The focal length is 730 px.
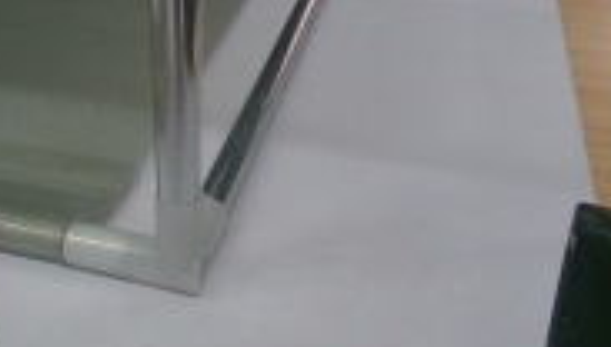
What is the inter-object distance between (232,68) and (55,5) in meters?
0.096

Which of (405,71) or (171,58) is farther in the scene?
(405,71)

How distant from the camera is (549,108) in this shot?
269 mm

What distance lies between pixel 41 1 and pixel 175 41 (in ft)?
0.659

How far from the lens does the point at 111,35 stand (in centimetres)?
28.9

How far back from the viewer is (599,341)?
0.094 meters

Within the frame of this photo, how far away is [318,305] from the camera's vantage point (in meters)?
0.179

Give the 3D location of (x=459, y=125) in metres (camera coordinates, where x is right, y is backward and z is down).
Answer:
(0.051, -0.256, -0.016)

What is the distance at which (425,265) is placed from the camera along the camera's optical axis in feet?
0.641

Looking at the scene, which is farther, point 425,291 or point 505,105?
point 505,105

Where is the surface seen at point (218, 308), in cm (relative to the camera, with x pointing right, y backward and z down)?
(-2.1, -17.4, 3.3)

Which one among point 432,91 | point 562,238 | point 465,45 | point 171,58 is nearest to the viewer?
point 171,58

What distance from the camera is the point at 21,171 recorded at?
0.684 feet

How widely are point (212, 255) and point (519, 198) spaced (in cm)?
9.5

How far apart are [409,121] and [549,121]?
4.8 centimetres

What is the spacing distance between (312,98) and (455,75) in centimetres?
5.8

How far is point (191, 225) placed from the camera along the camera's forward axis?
168mm

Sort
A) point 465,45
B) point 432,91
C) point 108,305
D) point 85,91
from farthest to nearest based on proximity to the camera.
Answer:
point 465,45 > point 432,91 > point 85,91 > point 108,305

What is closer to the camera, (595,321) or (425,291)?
(595,321)

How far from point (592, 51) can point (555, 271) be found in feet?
0.505

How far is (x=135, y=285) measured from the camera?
6.99 inches

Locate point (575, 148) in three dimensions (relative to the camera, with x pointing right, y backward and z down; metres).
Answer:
(0.086, -0.250, -0.008)

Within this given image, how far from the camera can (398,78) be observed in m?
0.280
